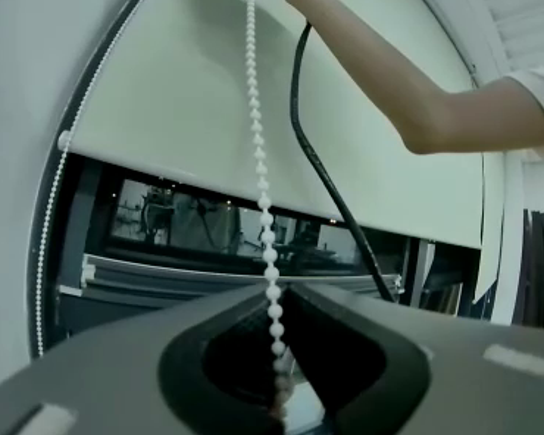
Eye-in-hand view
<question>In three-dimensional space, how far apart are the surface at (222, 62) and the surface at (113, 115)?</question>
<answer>It's about 6.0 inches.</answer>
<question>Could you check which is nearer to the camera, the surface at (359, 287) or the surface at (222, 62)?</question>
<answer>I'd say the surface at (222, 62).</answer>
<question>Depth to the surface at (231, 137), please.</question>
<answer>Close to 10.4 inches.</answer>
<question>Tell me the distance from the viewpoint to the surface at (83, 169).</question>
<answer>8.9 inches, roughly.</answer>
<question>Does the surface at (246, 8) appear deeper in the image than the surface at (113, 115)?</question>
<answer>yes</answer>
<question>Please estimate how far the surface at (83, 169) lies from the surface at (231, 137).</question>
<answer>Approximately 7.6 inches.</answer>
